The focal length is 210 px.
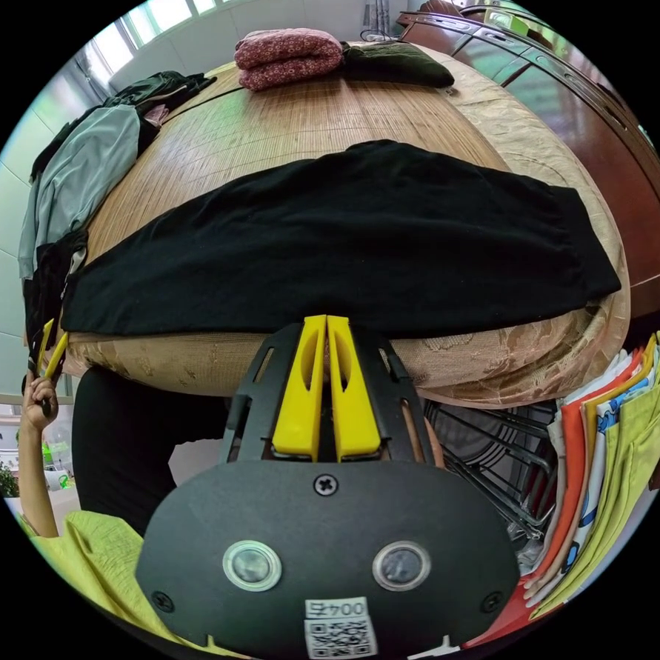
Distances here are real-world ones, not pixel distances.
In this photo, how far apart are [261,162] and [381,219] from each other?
0.776ft

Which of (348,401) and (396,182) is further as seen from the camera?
(396,182)

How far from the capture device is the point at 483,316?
0.183 meters

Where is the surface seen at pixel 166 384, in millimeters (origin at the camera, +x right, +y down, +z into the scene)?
(-264, 87, 265)

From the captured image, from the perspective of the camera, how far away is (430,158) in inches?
8.18

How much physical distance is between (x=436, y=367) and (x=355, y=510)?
0.675 ft

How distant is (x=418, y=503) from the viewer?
39 millimetres

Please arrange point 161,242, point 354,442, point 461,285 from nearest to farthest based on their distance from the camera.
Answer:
point 354,442
point 461,285
point 161,242

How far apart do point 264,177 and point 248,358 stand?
0.240m

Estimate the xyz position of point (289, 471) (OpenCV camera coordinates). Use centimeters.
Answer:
(-1.1, 3.8, 4.8)

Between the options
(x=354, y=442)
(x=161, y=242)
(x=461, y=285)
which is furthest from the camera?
(x=161, y=242)

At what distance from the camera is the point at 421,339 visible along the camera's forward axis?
0.194m

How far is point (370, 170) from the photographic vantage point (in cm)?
21.8

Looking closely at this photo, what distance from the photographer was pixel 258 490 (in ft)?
0.141

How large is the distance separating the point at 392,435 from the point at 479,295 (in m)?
0.200

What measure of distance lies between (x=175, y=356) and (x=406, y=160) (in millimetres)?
400

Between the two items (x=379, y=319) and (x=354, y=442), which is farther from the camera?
(x=379, y=319)

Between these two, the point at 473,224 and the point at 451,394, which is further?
the point at 451,394

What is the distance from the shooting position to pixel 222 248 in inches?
8.59

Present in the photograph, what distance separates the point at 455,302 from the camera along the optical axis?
0.187 meters

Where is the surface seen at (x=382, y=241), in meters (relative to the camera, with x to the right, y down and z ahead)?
(0.055, -0.093, 0.202)

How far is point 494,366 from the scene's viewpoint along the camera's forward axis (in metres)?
0.210

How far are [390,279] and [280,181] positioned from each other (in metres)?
0.193
